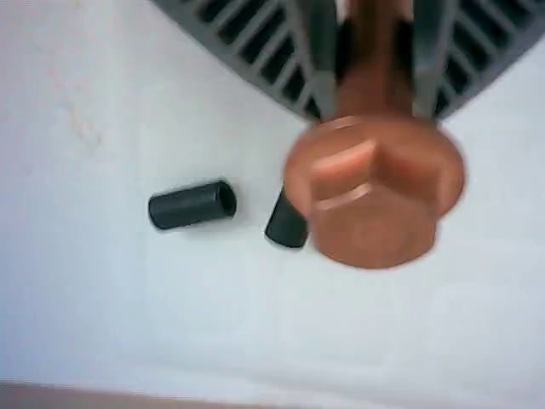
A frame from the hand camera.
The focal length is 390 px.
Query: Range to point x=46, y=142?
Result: ~11.4 in
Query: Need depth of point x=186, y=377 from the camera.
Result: ~11.3 in
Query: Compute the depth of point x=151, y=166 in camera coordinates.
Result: ~12.1 in
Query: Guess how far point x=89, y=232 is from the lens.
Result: ~11.3 in
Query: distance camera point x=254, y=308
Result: ~12.1 in
